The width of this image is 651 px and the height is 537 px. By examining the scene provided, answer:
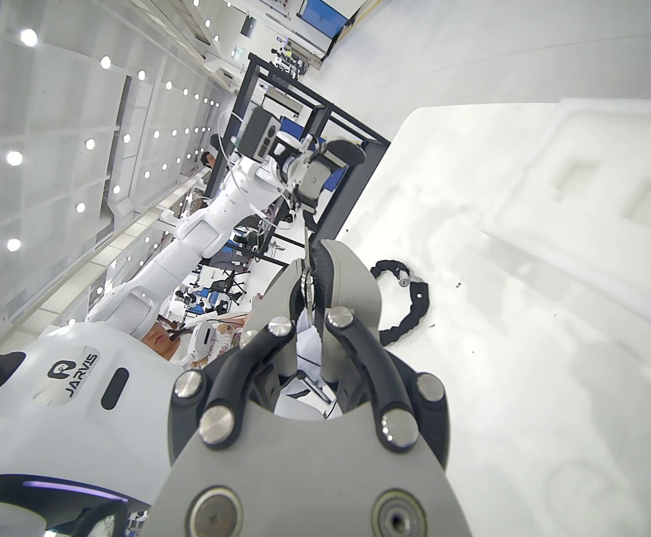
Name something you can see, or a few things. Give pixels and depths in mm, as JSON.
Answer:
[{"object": "small key", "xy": [307, 283], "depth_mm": 112}]

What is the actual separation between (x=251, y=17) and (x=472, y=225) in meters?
6.717

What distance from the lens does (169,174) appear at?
5.032 metres

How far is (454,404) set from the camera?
333 millimetres

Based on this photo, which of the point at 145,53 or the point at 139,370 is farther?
the point at 145,53

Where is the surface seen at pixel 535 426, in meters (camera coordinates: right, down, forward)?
(0.244, 0.190, 0.246)

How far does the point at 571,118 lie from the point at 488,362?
0.337 meters

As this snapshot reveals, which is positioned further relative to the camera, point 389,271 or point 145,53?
point 145,53

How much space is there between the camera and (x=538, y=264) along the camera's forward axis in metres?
0.300

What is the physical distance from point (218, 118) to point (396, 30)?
4.010m

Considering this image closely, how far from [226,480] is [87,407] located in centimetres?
42.3

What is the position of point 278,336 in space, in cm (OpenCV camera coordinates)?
(-1.3, 2.7, 8.3)

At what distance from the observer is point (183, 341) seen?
876mm

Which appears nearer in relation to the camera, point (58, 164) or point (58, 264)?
point (58, 164)

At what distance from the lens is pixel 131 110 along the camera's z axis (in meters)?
3.483

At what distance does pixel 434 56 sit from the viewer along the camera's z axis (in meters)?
1.746

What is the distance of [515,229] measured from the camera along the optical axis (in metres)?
0.305

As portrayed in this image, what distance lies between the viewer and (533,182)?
0.305 m
